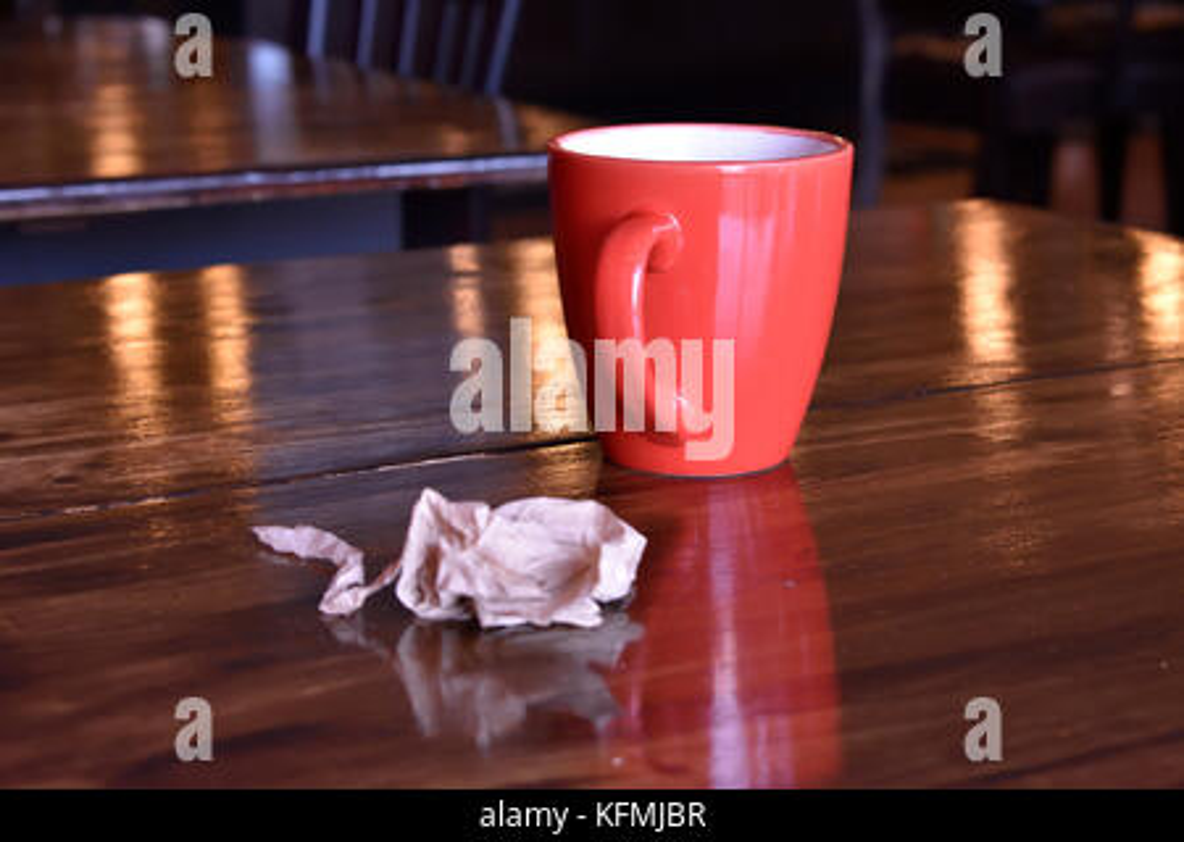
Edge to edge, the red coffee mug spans 3 inches.
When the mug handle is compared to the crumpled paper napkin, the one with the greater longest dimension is the crumpled paper napkin.
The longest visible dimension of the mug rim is 4 inches.
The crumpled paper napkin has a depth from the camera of 26 inches.
